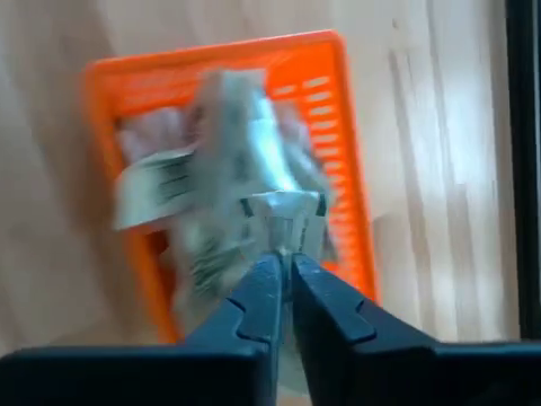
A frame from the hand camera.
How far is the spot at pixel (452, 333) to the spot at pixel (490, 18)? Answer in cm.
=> 27.6
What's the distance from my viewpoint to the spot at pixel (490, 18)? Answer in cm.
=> 31.3
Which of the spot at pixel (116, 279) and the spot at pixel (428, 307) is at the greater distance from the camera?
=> spot at pixel (428, 307)
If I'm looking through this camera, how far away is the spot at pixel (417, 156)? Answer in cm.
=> 29.0
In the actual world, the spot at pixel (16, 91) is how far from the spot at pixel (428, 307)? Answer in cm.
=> 32.9
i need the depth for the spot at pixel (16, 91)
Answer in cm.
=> 15.5
